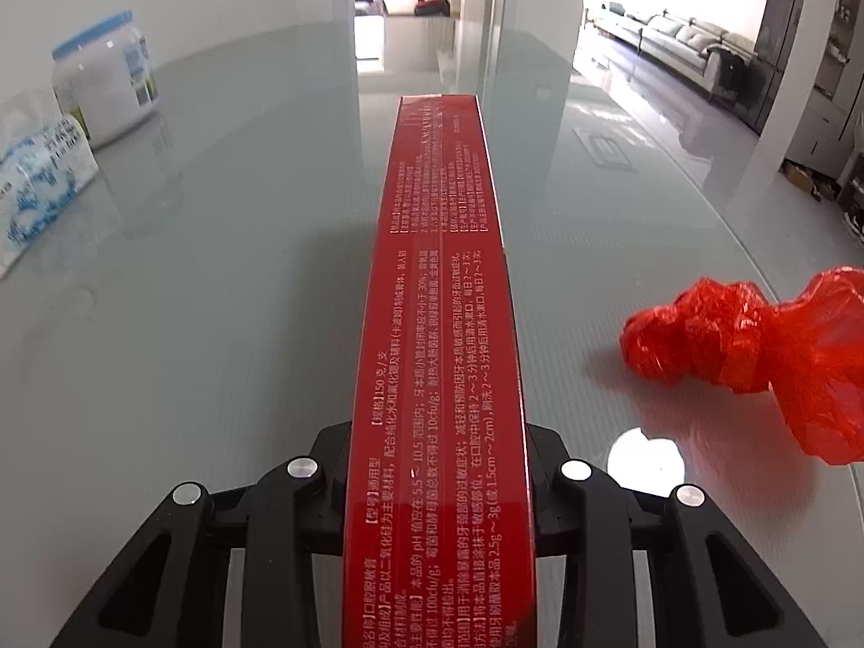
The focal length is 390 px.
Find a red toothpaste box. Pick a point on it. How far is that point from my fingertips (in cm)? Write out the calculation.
Where the fingertips would meet: pixel (438, 399), depth ≈ 13.1 cm
Red toothpaste box: pixel (437, 524), depth ≈ 6.1 cm
Forward = object depth − fingertip depth = 6.1 − 13.1 = -7.0 cm
Right of the fingertips ≈ 0.0 cm
Down from the fingertips ≈ 0.6 cm
Distance = √(forward² + right² + down²) = √((-7.0)² + 0.0² + 0.6²) = 7.0 cm
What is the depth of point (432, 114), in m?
0.15
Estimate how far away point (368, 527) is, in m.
0.06
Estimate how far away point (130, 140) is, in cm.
33.3
